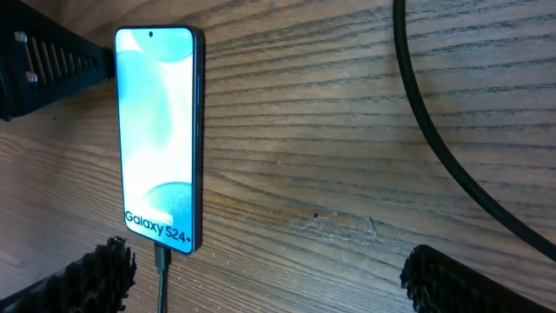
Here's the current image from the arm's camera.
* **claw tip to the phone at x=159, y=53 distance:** 154 mm.
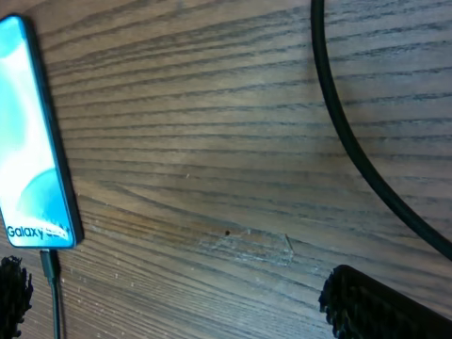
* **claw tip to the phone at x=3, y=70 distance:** 185 mm.
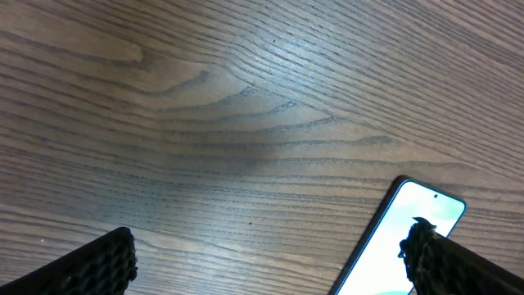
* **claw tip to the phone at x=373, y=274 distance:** 195 mm.
